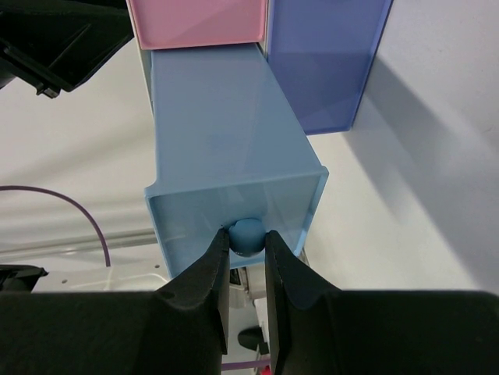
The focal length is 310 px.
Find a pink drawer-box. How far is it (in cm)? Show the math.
Pixel: (199, 19)
Edges: (133, 25), (265, 25)
Apparent size = 265 − 133 = 132 px
Physical size ≈ 7.7 cm
Distance = focal length × physical size ÷ apparent size = 310 × 7.7 ÷ 132 = 18.1 cm
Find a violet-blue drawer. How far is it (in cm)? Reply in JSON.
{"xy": [327, 55], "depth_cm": 20.8}
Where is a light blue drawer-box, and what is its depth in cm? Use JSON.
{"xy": [226, 133], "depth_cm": 13.7}
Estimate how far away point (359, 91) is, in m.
0.234
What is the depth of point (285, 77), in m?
0.214
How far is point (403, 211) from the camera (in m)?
0.205
